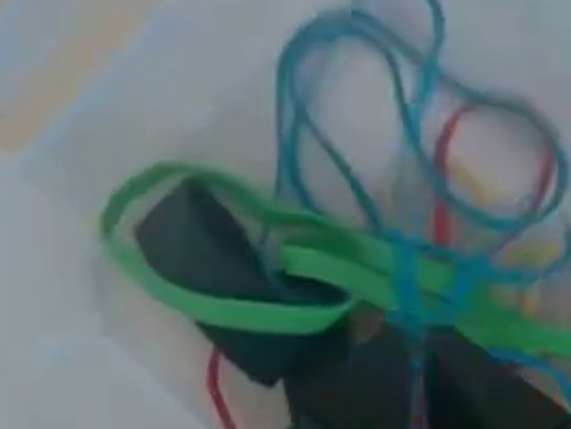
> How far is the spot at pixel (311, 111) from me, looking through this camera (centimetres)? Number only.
18.3
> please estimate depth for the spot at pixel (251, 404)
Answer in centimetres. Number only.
18.2
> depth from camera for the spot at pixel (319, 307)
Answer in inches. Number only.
6.0
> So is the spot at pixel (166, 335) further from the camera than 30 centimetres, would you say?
no
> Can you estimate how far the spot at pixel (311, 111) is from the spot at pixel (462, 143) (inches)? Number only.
1.6
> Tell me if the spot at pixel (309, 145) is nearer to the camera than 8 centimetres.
no
